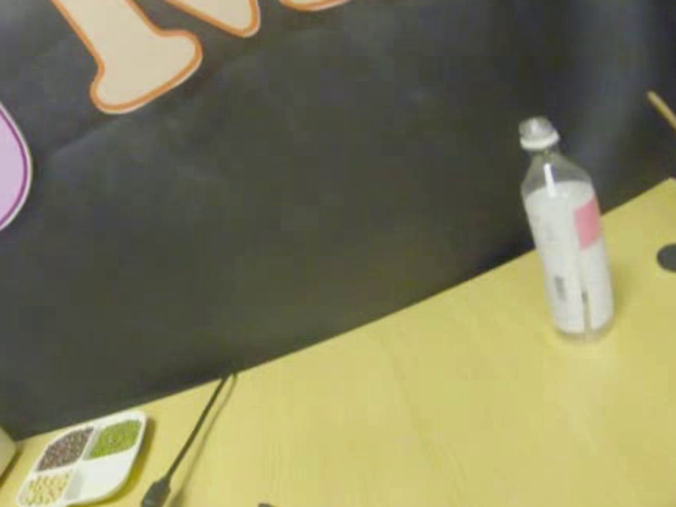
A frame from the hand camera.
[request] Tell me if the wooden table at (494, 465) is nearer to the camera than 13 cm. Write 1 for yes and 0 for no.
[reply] 0
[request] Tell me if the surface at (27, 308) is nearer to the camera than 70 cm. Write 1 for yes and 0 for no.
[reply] 1
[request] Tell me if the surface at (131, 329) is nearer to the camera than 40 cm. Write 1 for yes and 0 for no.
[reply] 0
